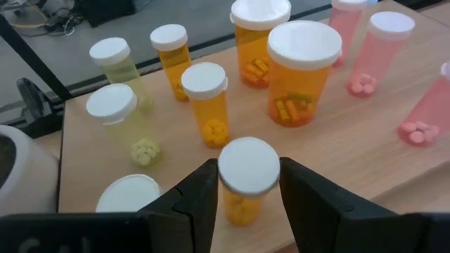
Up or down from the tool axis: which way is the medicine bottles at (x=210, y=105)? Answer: up
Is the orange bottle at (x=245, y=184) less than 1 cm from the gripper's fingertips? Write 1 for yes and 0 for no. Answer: 0
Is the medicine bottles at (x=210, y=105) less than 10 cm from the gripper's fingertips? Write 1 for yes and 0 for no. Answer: 1
